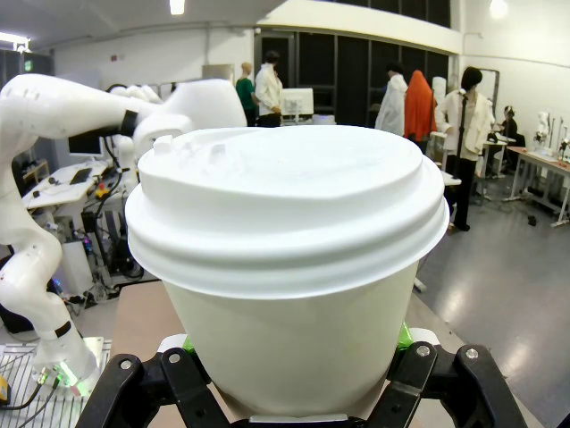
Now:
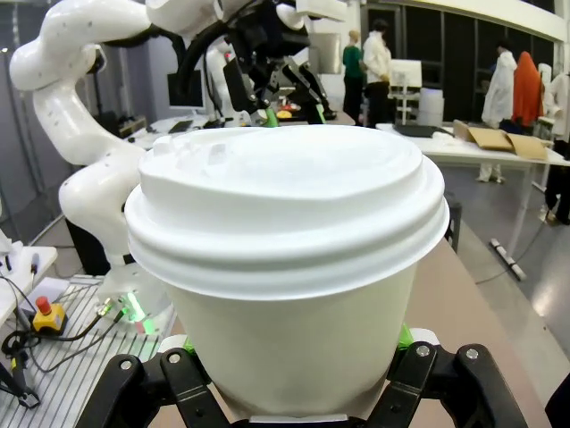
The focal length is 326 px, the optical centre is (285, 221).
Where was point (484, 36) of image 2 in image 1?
[378, 56]
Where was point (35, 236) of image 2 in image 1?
out of view
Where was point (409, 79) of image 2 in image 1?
[301, 106]
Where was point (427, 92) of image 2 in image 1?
[319, 118]
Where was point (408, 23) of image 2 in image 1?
[301, 49]
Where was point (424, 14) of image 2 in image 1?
[318, 39]
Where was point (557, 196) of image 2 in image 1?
[454, 205]
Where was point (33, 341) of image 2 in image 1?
out of view
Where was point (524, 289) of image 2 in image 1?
[426, 300]
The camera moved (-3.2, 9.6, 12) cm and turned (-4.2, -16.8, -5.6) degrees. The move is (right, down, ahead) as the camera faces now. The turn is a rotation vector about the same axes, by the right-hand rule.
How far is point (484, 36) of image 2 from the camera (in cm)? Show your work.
Match in image 1: (378, 56)
Lens distortion: too large to triangulate
Depth by eye ≈ 511.0 cm
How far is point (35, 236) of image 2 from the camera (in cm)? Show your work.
Match in image 1: out of view, so can't triangulate
Depth by eye ≈ 286.4 cm
